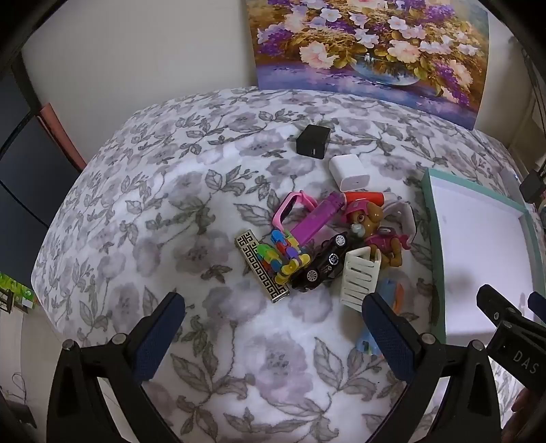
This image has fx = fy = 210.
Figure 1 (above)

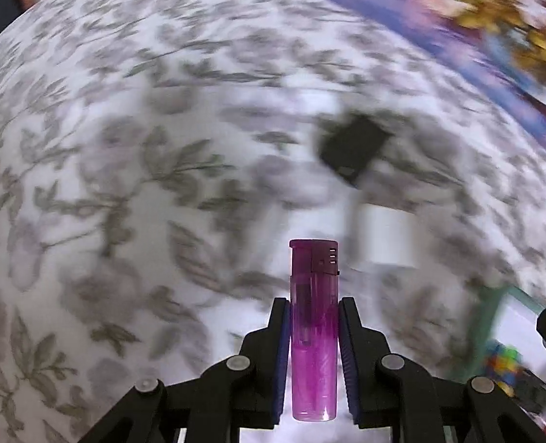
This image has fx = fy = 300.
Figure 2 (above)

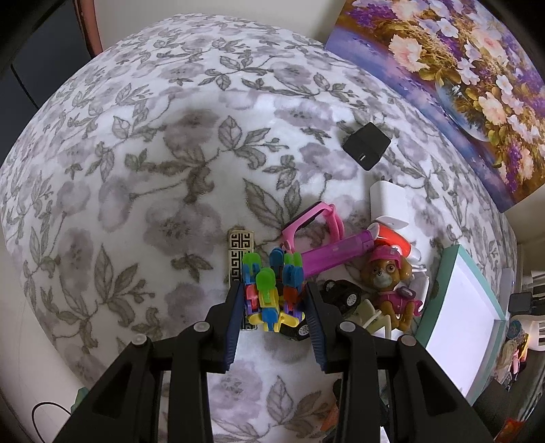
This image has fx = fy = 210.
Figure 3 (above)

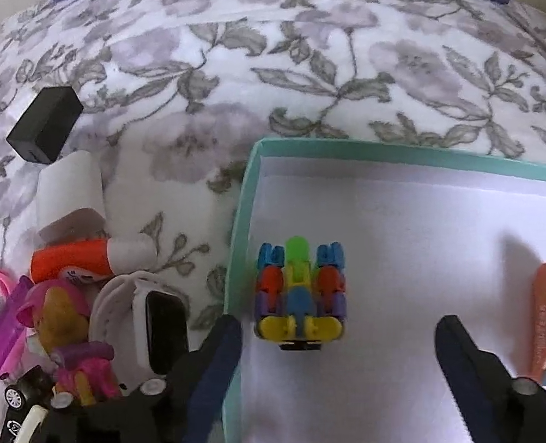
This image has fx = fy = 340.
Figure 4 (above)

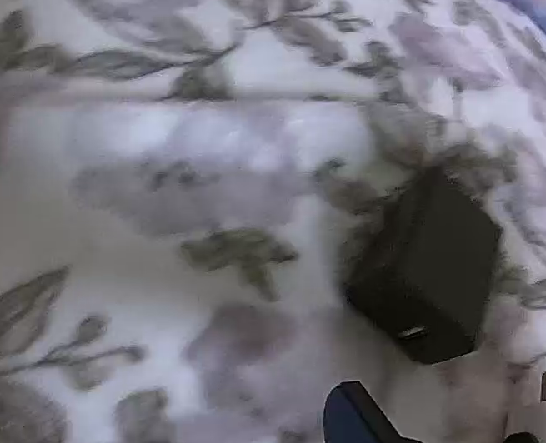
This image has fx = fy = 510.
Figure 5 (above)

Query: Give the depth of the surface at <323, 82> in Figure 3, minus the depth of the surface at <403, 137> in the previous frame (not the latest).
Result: 0.07 meters
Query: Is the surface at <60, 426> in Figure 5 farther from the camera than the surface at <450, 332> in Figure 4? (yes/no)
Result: yes
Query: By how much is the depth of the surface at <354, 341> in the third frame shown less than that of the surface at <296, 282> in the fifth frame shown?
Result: 0.10 meters
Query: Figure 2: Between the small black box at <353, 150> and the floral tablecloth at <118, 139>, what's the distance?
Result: approx. 0.19 meters
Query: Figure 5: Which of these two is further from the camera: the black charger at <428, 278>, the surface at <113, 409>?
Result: the black charger at <428, 278>
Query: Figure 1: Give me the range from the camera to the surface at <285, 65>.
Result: approx. 0.37 meters
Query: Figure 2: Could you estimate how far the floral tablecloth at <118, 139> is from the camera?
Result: approx. 0.22 meters
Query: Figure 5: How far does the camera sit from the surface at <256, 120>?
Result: approx. 0.16 meters
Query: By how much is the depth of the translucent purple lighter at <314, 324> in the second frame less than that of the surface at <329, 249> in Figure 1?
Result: 0.07 meters
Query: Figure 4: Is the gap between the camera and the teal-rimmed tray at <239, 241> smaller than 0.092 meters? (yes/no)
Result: no
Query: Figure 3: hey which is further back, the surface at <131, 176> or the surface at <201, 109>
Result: the surface at <201, 109>
